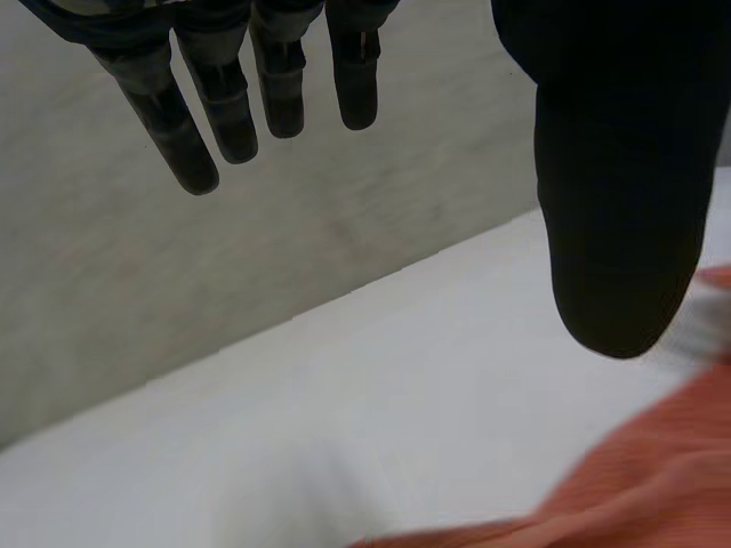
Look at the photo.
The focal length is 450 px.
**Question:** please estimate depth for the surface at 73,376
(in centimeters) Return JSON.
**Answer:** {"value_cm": 63.5}

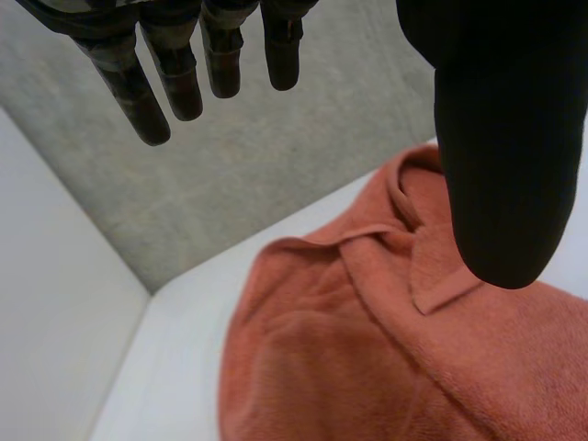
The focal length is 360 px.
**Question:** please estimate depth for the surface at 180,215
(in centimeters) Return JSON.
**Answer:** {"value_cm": 63.2}

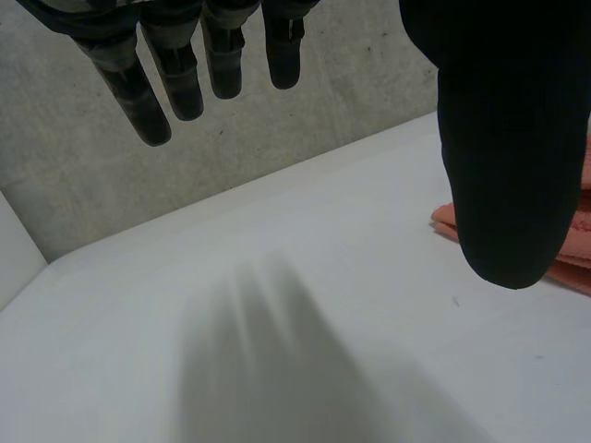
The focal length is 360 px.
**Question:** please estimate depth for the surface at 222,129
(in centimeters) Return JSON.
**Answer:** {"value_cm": 63.8}

